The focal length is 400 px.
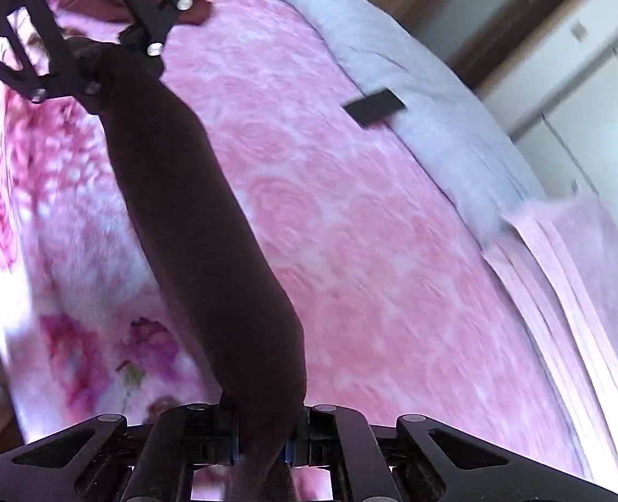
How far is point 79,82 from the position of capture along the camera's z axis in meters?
0.11

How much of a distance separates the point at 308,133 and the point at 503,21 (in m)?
2.99

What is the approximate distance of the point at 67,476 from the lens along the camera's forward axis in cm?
5.2

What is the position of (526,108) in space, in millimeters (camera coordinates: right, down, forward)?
(1250, -833, 1978)

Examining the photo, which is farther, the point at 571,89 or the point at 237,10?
the point at 571,89

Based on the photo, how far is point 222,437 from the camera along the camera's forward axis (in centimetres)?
8.8

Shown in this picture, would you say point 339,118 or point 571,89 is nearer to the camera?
point 339,118

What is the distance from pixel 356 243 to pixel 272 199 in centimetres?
15.2

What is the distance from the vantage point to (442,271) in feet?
2.31

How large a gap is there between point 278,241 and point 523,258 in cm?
55.2

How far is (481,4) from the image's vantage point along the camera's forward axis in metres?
2.71

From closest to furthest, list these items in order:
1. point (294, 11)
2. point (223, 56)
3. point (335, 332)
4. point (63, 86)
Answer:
point (63, 86) → point (335, 332) → point (223, 56) → point (294, 11)

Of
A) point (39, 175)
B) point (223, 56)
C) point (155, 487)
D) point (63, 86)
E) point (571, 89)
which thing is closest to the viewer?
point (155, 487)

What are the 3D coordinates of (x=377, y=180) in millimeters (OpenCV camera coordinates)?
(137, -140, 787)

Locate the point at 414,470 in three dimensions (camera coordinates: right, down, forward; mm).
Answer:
(23, 43, 72)

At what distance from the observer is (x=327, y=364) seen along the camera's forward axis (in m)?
0.47

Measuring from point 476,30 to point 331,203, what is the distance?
309.6cm

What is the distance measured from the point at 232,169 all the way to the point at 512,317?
605 mm

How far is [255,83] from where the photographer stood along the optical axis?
0.74 m

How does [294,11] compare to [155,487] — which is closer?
[155,487]

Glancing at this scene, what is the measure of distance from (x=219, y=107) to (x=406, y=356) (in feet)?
1.59

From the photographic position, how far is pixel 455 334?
0.62 metres

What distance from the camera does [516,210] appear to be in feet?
2.69
